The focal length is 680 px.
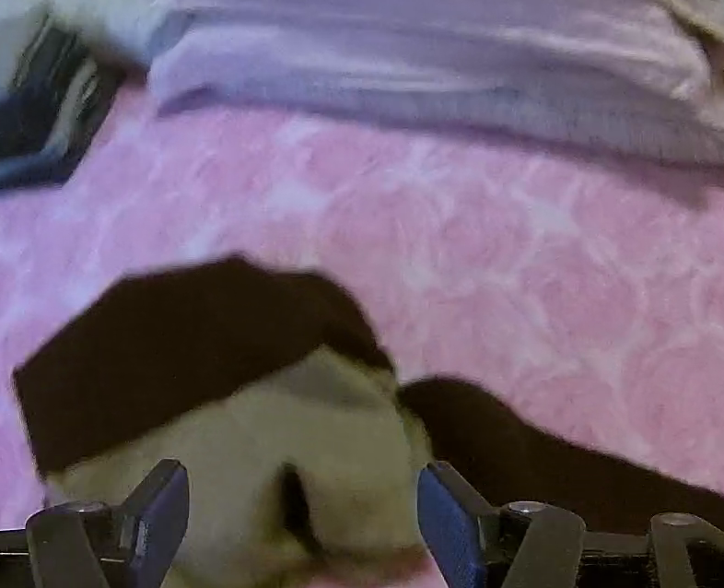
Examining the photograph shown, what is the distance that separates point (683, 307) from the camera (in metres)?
0.598

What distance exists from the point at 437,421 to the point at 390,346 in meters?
0.114

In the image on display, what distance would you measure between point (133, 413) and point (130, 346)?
0.065m

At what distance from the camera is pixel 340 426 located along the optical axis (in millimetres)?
508

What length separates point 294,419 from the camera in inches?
20.15

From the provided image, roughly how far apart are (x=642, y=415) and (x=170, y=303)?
1.408ft

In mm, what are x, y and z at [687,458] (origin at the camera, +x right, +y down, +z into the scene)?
(273, 131, 499)

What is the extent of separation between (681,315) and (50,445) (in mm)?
593

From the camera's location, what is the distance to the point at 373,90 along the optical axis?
76.6cm

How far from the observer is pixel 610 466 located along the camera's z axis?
493mm

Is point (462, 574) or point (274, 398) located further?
point (274, 398)

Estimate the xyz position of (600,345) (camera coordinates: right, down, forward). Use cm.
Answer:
(22.0, 4.5, 59.0)

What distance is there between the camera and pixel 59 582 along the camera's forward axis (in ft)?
0.223

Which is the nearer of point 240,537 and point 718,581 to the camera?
point 718,581

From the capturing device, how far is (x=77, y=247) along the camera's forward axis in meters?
0.782

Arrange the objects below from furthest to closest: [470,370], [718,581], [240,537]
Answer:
1. [470,370]
2. [240,537]
3. [718,581]

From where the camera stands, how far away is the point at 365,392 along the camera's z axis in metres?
0.541

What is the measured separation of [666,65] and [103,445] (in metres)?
0.622

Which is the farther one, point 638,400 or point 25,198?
point 25,198

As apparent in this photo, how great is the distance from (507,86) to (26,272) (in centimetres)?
61.5

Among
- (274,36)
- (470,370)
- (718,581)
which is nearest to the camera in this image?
(718,581)

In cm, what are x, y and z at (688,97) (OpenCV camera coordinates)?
(32.4, -19.1, 58.4)

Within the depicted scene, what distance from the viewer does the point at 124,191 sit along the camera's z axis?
32.61 inches
